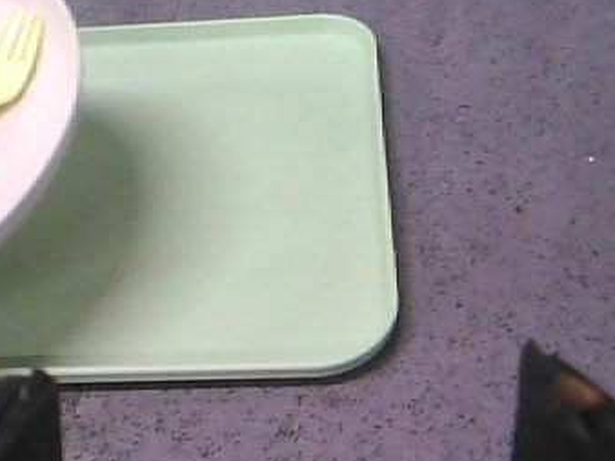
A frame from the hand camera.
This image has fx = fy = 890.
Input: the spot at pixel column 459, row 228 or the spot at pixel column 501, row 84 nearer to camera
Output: spot at pixel column 459, row 228
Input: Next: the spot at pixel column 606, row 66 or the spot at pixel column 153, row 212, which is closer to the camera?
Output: spot at pixel column 153, row 212
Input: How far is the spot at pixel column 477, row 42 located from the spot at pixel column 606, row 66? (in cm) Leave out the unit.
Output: 7.2
